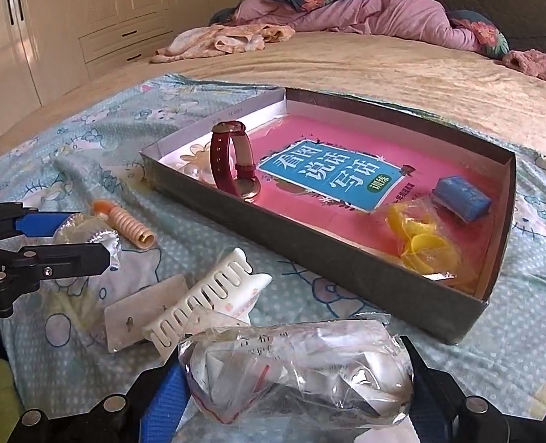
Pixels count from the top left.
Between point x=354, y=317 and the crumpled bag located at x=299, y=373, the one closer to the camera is the crumpled bag located at x=299, y=373.
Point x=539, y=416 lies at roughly 10 cm from the camera.
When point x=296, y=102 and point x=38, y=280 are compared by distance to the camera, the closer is point x=38, y=280.
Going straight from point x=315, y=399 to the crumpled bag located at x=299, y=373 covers 1 cm.
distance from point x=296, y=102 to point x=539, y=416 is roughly 42 cm
